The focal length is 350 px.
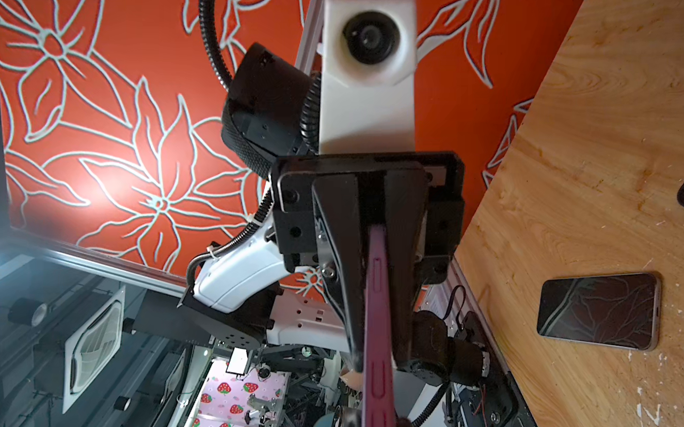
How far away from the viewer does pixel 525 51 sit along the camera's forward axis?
65.1 cm

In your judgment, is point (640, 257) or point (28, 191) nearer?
point (640, 257)

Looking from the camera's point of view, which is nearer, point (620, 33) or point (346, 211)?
point (346, 211)

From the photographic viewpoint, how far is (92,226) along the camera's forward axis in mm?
819

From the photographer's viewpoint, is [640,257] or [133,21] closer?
[640,257]

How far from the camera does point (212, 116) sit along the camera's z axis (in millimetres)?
723

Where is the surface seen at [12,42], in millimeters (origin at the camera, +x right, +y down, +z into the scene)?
(-569, -276, 694)

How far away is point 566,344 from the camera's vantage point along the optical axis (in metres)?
0.379

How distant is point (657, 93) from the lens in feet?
1.215

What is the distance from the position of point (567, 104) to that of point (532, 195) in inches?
5.59

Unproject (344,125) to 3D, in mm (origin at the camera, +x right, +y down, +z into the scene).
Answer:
(2, -38, 164)

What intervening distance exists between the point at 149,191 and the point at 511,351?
75.4cm

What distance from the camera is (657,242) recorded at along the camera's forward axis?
0.313m

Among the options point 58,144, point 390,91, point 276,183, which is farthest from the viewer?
point 58,144

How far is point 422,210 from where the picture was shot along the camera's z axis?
0.147 meters

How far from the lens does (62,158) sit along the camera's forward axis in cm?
76.6

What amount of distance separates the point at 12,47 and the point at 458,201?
86.0 cm

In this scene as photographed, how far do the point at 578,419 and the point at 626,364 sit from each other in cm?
7.9

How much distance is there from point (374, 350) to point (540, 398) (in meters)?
0.421

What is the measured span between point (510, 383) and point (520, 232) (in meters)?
0.221

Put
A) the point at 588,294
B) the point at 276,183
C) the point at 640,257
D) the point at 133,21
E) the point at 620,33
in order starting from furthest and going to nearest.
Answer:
the point at 133,21, the point at 620,33, the point at 588,294, the point at 640,257, the point at 276,183

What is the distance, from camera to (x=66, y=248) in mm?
830

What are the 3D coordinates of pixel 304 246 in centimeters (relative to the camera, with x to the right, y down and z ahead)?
(-2.0, 1.8, 19.5)
